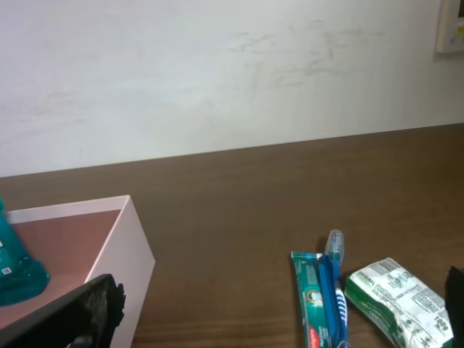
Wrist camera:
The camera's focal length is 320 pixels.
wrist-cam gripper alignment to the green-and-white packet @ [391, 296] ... right 9.7 centimeters and down 12.4 centimeters
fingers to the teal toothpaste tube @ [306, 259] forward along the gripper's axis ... 19.1 centimeters
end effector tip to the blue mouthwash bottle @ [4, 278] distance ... 34.6 centimeters
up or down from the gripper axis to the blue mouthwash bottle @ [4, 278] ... down
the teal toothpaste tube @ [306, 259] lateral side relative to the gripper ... right
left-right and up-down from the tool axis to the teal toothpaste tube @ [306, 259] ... right 3.6 centimeters and down 14.5 centimeters
